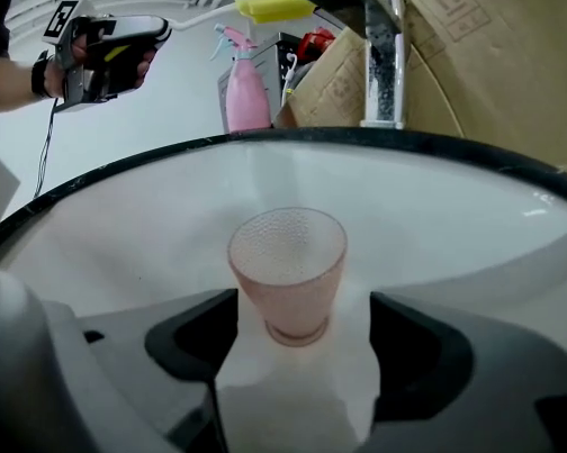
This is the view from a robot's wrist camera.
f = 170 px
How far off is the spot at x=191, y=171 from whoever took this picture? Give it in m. 0.238 meters
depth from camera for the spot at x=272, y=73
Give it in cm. 40.6 centimeters
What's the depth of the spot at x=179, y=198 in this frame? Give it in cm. 23.4 centimeters
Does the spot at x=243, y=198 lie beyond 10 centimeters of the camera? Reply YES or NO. YES
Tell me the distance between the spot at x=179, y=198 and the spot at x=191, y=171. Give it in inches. 1.8 inches
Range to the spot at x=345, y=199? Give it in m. 0.157 meters
